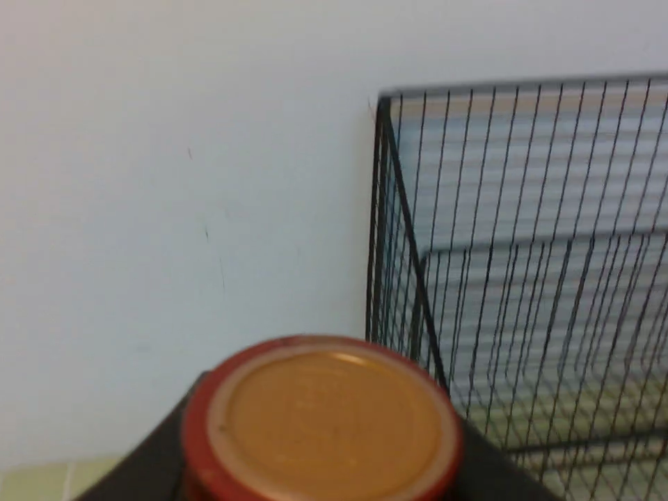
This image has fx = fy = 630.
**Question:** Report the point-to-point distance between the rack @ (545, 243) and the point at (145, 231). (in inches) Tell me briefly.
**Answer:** The 3D distance between the rack @ (545, 243) and the point at (145, 231) comes to 10.2 inches.

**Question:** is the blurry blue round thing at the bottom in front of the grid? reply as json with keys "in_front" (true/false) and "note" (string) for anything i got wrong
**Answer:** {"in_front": true, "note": "the round thing is orange-red, not blue"}

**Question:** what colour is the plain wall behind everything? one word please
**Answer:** white

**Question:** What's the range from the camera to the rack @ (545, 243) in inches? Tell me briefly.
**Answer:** The camera is separated from the rack @ (545, 243) by 16.9 inches.

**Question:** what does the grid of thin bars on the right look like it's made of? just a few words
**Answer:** metal wire, by the look of it

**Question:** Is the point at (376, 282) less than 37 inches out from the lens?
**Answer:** yes

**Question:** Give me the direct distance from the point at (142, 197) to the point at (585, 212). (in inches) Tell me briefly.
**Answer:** Straight-line distance, the point at (142, 197) to the point at (585, 212): 11.1 inches.

